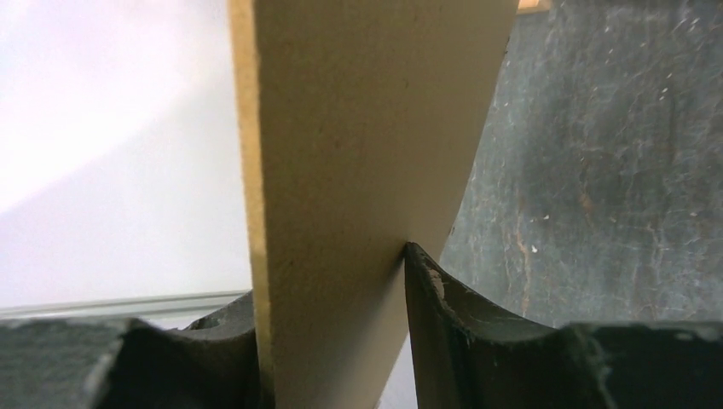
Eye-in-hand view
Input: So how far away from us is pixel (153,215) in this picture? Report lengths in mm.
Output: 623 millimeters
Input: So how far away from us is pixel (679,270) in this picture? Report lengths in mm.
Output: 341 millimeters
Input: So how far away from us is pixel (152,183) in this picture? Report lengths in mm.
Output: 608 millimeters
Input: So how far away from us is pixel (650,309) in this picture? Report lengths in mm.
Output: 363 millimeters
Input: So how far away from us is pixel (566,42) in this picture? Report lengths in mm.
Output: 450 millimeters
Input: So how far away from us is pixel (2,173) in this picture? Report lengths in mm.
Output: 529 millimeters
